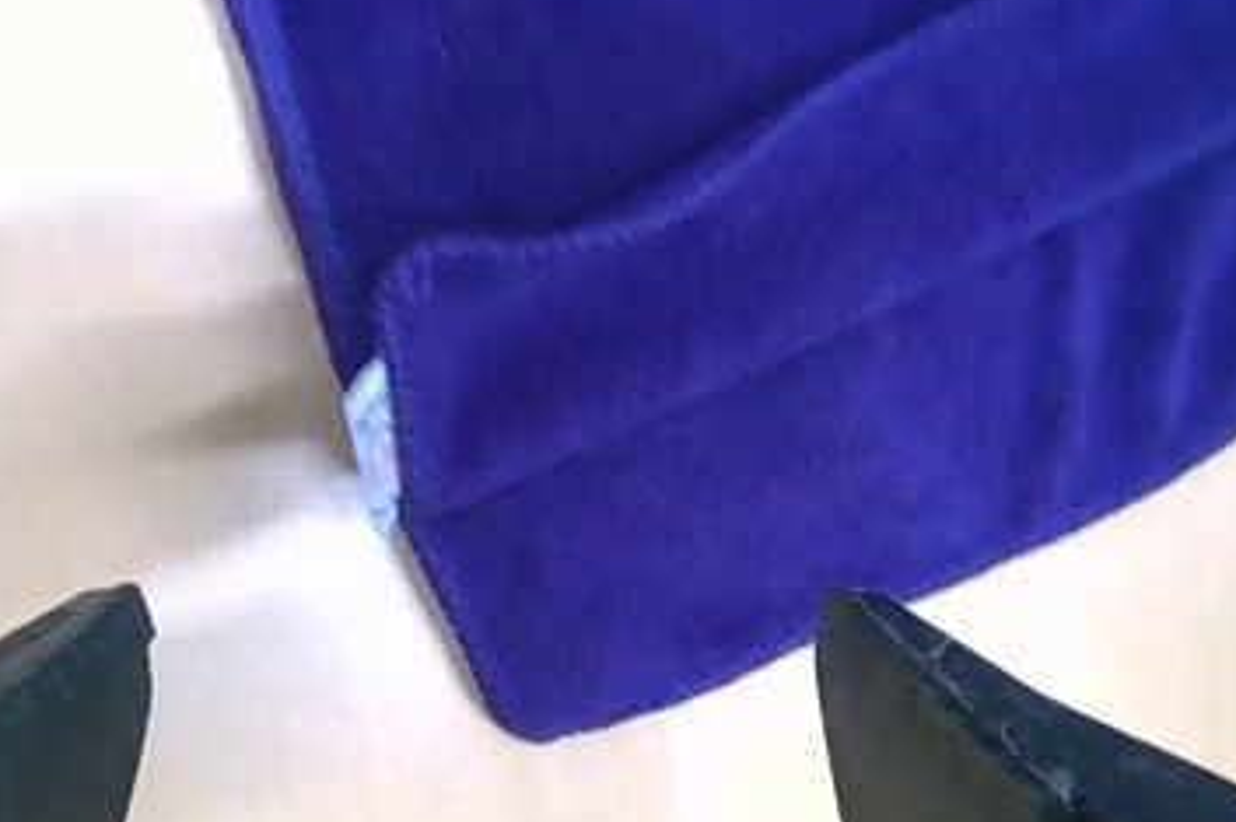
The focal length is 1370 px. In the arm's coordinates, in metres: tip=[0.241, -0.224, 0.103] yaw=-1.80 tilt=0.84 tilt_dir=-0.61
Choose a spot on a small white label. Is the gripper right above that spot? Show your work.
Small white label: at (365, 397)
Where the gripper would land: (298, 505)
Error right in the picture ≈ 0.008 m
Error up in the picture ≈ 0.019 m
Picture right, in the arm's axes = (cos(yaw), sin(yaw)) = (cos(-1.80), sin(-1.80)) = (-0.227, -0.974)
Picture up, in the arm's axes = (-sin(yaw), cos(yaw)) = (0.974, -0.227)
Move = error right * picture right + error up * picture up = 0.008 * (-0.227, -0.974) + 0.019 * (0.974, -0.227) = (0.017, -0.012) m
Goal = tip + move = (0.241, -0.224) + (0.017, -0.012) = (0.258, -0.236) m
Length of the move = sqrt(0.017^2 + (-0.012)^2) = 0.021 m
Lined up (within 0.02 m)? 0.021 >= 0.02, so no
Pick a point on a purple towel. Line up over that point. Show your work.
Purple towel: at (870, 64)
Where the gripper would land: (298, 505)
Error right in the picture ≈ 0.106 m
Error up in the picture ≈ 0.077 m
Picture right, in the arm's axes = (cos(yaw), sin(yaw)) = (cos(-1.80), sin(-1.80)) = (-0.227, -0.974)
Picture up, in the arm's axes = (-sin(yaw), cos(yaw)) = (0.974, -0.227)
Move = error right * picture right + error up * picture up = 0.106 * (-0.227, -0.974) + 0.077 * (0.974, -0.227) = (0.051, -0.121) m
Goal = tip + move = (0.241, -0.224) + (0.051, -0.121) = (0.292, -0.345) m
Length of the move = sqrt(0.051^2 + (-0.121)^2) = 0.131 m
Lined up to begin with (within 0.02 m)? 0.131 >= 0.02, so no
